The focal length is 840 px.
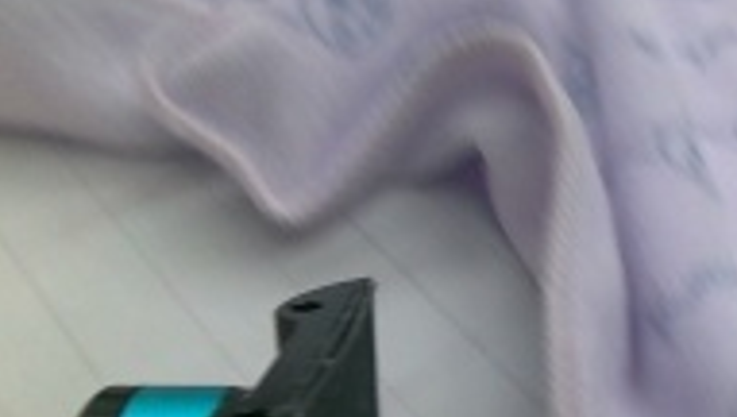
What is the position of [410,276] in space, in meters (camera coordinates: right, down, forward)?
(0.009, 0.014, 0.169)

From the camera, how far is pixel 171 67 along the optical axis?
191mm

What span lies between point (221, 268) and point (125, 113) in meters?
0.047

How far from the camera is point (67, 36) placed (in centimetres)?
19.3

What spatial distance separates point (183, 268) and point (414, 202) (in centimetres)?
5.0

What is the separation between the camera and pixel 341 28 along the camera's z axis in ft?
0.625

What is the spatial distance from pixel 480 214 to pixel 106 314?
7.7 centimetres

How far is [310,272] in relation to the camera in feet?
0.553

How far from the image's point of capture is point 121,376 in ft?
0.499

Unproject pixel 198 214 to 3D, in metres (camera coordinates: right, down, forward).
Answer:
(-0.034, 0.002, 0.180)

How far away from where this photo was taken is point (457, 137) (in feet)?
0.593

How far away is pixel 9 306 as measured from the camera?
163 millimetres

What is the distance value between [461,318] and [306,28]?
2.84 inches

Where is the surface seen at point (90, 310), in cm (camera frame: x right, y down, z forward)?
(-5.0, 1.9, 16.3)

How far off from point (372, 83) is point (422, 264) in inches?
1.70

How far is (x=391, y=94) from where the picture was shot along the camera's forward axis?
7.32 inches

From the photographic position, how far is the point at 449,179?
7.43 inches
